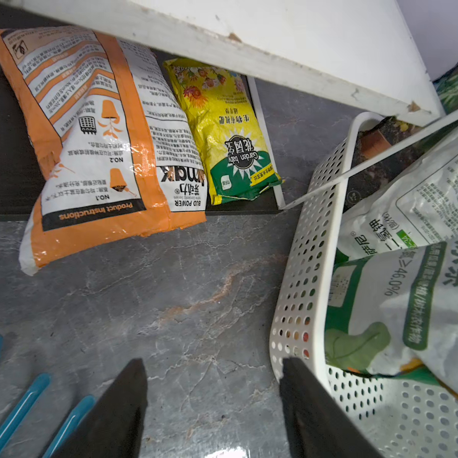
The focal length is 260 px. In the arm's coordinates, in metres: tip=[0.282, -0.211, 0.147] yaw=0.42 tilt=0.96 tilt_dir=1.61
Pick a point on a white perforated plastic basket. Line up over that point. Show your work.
White perforated plastic basket: pixel (410, 417)
Going straight down, the gripper lands at: (133, 355)
Gap right in the picture ≈ 0.309 m
Gap up in the picture ≈ -0.066 m
Picture right, in the arm's axes = (cos(yaw), sin(yaw)) = (cos(0.42), sin(0.42)) = (0.913, 0.408)
Picture up, in the arm's axes = (-sin(yaw), cos(yaw)) = (-0.408, 0.913)
Move = gap right * picture right + gap up * picture up = 0.309 * (0.913, 0.408) + (-0.066) * (-0.408, 0.913) = (0.309, 0.066) m
New position = tip + move = (0.282, -0.211) + (0.309, 0.066) = (0.591, -0.145) m
Distance to move = sqrt(0.309^2 + 0.066^2) = 0.316 m
Already lined up (within 0.02 m)? 0.316 >= 0.02, so no
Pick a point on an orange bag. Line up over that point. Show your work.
Orange bag: pixel (110, 136)
Going straight down, the gripper lands at: (133, 355)
Gap right in the picture ≈ -0.047 m
Gap up in the picture ≈ 0.124 m
Picture right, in the arm's axes = (cos(yaw), sin(yaw)) = (cos(0.42), sin(0.42)) = (0.913, 0.408)
Picture up, in the arm's axes = (-sin(yaw), cos(yaw)) = (-0.408, 0.913)
Move = gap right * picture right + gap up * picture up = -0.047 * (0.913, 0.408) + 0.124 * (-0.408, 0.913) = (-0.094, 0.094) m
New position = tip + move = (0.282, -0.211) + (-0.094, 0.094) = (0.188, -0.117) m
Distance to move = sqrt((-0.094)^2 + 0.094^2) = 0.133 m
Already lined up (within 0.02 m)? 0.133 >= 0.02, so no
